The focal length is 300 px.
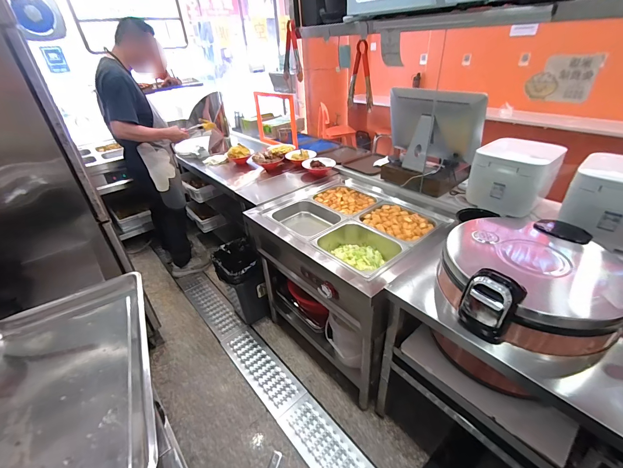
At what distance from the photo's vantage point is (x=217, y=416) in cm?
144.0

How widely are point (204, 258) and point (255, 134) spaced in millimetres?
1178

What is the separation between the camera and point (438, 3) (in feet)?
2.63

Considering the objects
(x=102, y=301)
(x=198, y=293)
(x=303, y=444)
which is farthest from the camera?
(x=198, y=293)

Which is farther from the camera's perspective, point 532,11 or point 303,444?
point 303,444

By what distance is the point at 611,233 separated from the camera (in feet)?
3.40

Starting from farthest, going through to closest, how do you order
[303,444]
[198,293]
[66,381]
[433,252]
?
[198,293]
[303,444]
[433,252]
[66,381]

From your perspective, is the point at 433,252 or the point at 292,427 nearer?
the point at 433,252

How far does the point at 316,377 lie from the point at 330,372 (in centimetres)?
7.6

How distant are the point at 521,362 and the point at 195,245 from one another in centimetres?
252.0

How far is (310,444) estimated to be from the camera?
131.3cm

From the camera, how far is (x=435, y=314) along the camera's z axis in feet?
2.90

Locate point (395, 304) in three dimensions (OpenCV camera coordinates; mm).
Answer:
(282, 238, 998)

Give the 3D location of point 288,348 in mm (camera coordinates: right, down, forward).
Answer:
(-131, 663, 1717)

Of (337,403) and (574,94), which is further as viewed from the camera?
(337,403)

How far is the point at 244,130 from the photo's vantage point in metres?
2.71

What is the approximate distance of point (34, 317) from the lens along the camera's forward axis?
0.87 metres

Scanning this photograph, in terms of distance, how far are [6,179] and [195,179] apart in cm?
136.9

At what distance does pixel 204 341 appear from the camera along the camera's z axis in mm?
1802

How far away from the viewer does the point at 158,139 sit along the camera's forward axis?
1.83 metres

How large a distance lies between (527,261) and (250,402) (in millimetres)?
1369

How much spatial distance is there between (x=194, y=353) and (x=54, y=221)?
980mm

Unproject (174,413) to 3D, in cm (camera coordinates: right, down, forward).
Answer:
(-66.9, 87.1, 144.5)
